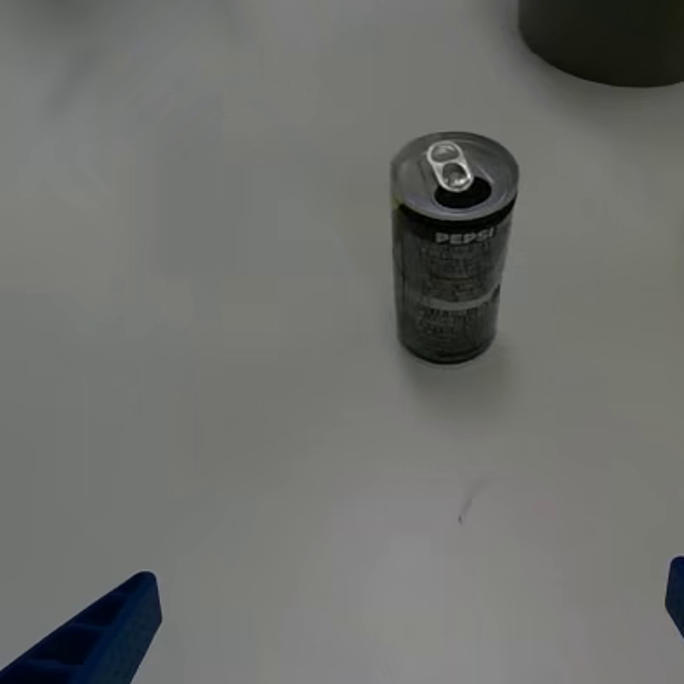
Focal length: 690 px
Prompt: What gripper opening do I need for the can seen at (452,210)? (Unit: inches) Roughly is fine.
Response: 2 in

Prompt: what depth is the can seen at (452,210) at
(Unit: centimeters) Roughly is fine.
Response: 26 cm

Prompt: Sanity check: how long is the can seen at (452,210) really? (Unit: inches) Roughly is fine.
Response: 4 in

